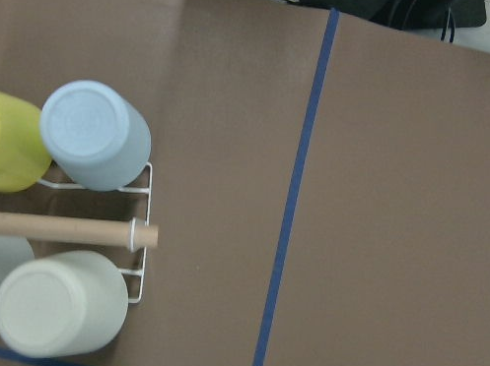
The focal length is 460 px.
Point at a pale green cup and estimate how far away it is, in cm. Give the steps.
Position in the image: (61, 314)
Edges: (54, 255), (66, 356)
Apparent size = sqrt((66 - 54)^2 + (356 - 255)^2) = 102 px
Physical size: about 6.2 cm
Distance = focal length * physical size / apparent size = 460 * 6.2 / 102 = 28.0 cm
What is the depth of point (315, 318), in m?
0.44
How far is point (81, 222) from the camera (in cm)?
26.7
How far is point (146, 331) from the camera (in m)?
0.43
